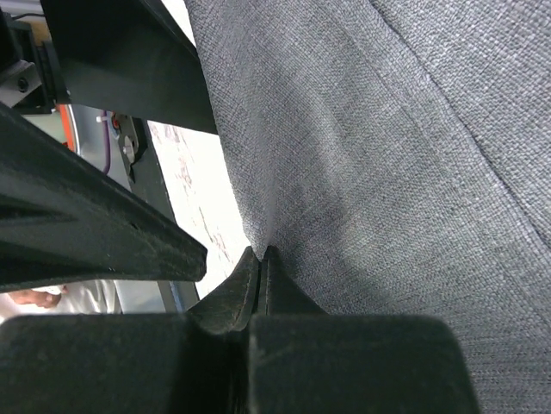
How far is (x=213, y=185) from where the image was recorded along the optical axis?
9.27 inches

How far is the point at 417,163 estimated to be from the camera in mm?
102

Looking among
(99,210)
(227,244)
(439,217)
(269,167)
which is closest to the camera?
(99,210)

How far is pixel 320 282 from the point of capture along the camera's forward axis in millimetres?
142

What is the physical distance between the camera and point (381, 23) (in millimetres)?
103

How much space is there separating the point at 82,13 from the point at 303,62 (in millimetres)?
80

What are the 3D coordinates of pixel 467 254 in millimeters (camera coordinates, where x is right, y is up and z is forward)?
(54, -13, 96)

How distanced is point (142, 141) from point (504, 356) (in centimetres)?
34.3

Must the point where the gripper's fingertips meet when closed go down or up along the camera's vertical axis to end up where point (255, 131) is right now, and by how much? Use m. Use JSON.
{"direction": "up", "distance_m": 0.049}

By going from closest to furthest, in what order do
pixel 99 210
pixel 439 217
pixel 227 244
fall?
1. pixel 99 210
2. pixel 439 217
3. pixel 227 244

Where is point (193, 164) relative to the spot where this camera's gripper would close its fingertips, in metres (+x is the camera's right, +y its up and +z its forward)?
(-0.058, 0.053, 0.108)

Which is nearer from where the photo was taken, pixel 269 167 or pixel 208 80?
pixel 208 80

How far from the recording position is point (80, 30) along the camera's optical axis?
12.2cm

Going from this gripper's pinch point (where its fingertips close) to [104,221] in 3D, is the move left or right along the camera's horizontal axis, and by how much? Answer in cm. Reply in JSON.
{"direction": "left", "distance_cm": 3.4}

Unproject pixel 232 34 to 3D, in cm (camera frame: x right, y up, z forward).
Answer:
(-1.6, 6.1, 11.6)

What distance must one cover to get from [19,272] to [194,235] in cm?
20.2

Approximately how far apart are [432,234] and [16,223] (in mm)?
111

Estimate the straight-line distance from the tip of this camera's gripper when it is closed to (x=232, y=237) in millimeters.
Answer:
84

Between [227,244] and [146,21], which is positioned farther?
[227,244]

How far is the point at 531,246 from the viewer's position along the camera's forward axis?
0.084 metres

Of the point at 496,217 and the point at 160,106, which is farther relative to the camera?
the point at 160,106

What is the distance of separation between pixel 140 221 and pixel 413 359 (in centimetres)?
6.8

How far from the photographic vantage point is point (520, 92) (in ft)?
0.264

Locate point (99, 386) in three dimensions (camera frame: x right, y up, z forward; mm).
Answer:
(-16, -16, 30)

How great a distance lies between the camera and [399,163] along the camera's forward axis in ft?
0.349

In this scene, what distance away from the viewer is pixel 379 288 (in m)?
0.122

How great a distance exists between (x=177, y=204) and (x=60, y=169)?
0.240 meters
